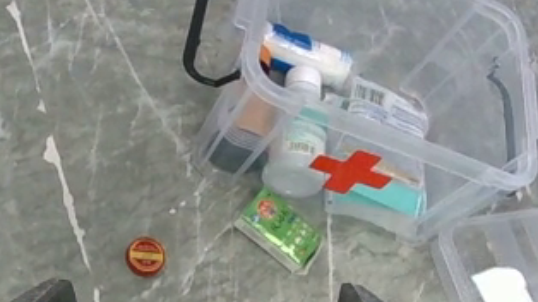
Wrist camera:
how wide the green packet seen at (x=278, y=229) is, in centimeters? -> 3.5 centimeters
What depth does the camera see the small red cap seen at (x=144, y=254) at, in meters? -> 0.447 meters
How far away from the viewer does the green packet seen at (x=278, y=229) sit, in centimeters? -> 47.6 centimeters
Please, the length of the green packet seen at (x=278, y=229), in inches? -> 2.4 inches
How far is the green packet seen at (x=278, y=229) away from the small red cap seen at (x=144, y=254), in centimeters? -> 9.7 centimeters
